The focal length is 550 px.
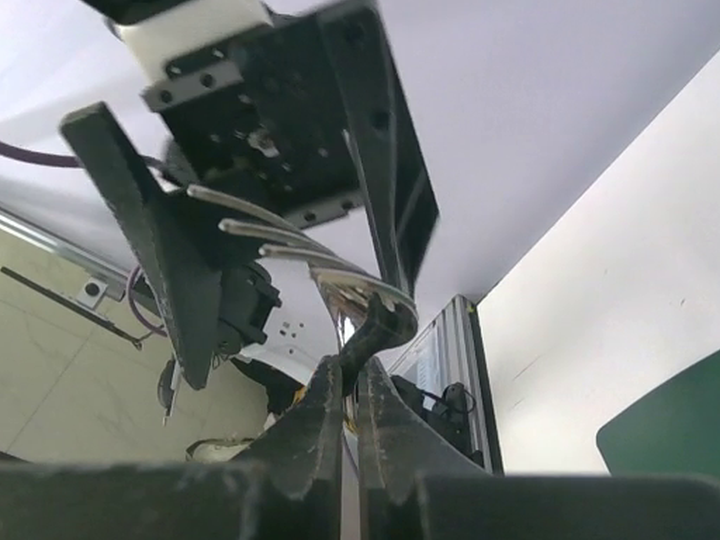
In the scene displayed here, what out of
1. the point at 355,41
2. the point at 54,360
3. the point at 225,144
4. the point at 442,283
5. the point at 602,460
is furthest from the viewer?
the point at 54,360

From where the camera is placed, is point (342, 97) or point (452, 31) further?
point (452, 31)

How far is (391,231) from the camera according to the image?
0.696ft

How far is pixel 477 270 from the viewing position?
96.0 cm

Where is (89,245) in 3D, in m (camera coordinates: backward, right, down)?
(-0.990, -0.489, -0.044)

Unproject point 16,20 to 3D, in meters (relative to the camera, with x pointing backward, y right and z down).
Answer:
(-0.773, -0.477, -0.346)

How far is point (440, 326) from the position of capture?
987 mm

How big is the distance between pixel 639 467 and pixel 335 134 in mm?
407

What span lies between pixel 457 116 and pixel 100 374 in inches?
106.81

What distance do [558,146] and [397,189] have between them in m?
0.689

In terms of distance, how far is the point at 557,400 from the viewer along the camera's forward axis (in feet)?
2.006

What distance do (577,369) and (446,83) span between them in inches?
17.01

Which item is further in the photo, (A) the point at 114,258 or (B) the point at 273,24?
(A) the point at 114,258

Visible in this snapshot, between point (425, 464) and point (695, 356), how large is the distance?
49.6 cm

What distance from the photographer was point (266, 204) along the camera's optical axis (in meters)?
0.265

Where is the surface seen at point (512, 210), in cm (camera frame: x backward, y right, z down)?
(-89.0, 24.6, -9.5)

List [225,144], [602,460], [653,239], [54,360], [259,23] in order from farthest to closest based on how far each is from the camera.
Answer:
[54,360] > [653,239] > [602,460] > [225,144] > [259,23]

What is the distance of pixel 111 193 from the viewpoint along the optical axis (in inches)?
9.08

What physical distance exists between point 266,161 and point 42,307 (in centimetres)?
323.4

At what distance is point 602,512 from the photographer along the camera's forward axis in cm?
3.2

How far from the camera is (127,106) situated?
2.725 feet

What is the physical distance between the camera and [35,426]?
2.570 meters

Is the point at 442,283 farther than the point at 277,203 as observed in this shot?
Yes
